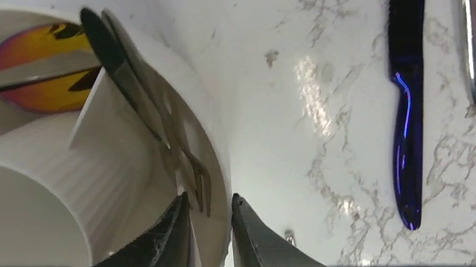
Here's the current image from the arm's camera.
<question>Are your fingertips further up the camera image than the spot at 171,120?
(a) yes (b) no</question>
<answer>b</answer>
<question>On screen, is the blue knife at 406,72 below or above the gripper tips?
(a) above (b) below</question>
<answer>a</answer>
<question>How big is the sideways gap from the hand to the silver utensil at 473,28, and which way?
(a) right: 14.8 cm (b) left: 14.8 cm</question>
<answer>a</answer>
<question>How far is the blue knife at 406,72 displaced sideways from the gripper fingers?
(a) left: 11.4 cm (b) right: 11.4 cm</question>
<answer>b</answer>
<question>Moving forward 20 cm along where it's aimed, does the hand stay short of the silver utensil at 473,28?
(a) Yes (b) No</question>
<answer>b</answer>
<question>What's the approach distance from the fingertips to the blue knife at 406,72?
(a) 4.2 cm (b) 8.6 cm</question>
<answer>b</answer>
